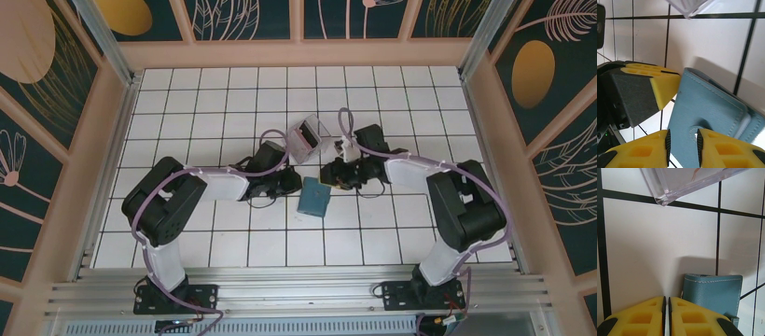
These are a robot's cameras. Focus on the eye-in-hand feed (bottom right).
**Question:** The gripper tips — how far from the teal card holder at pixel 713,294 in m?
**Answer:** 0.035 m

